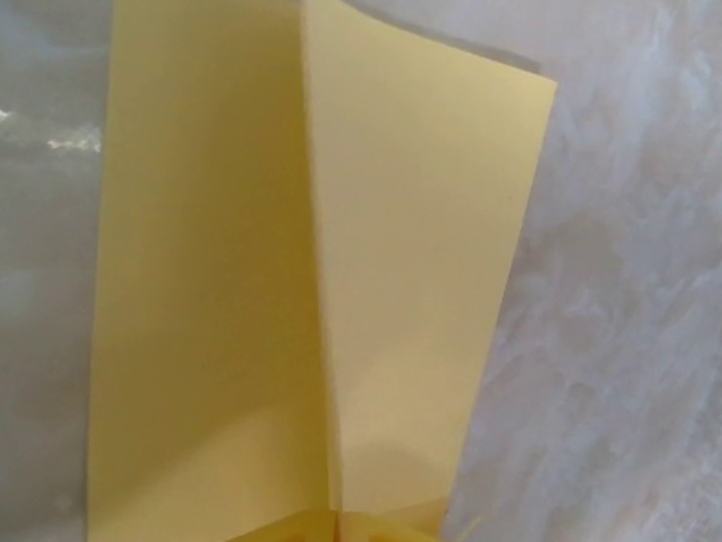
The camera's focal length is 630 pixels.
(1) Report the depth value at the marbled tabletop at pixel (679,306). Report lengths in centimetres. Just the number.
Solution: 23.6
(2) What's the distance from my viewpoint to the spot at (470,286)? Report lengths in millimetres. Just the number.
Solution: 144
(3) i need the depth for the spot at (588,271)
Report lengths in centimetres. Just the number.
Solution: 18.1
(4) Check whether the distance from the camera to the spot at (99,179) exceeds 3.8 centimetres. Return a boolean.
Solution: True
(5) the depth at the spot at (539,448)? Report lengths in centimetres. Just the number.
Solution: 19.2
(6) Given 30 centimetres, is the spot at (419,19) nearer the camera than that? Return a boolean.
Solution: True
